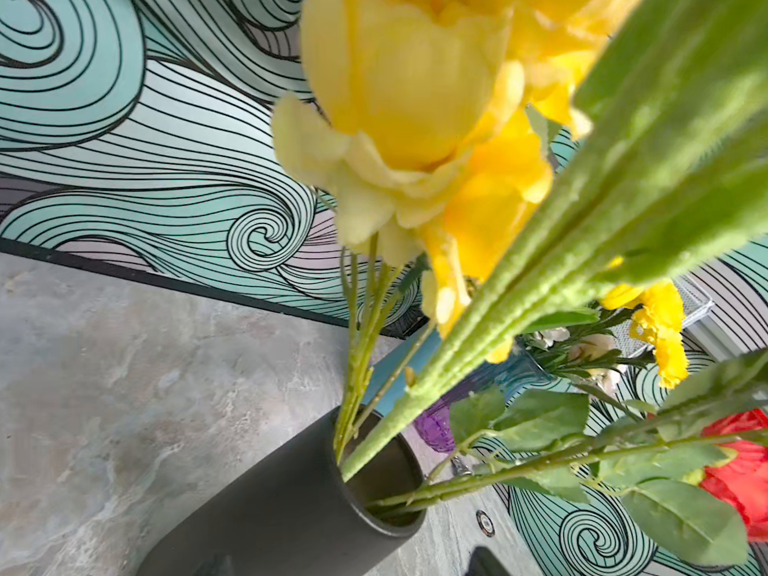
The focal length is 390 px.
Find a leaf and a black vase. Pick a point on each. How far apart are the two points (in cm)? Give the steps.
Leaf: pixel (694, 524), depth ~ 18.9 cm
Black vase: pixel (296, 531), depth ~ 19.1 cm
Gap in the image plane ~ 19.4 cm
Depth gap = 19.1 - 18.9 = 0.2 cm
Straight-line distance = sqrt(gap in the image plane**2 + depth gap**2) = sqrt(19.4**2 + 0.2**2) = 19.4 cm
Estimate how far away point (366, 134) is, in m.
0.081
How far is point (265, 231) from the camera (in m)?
0.541
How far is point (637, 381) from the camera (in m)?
0.657
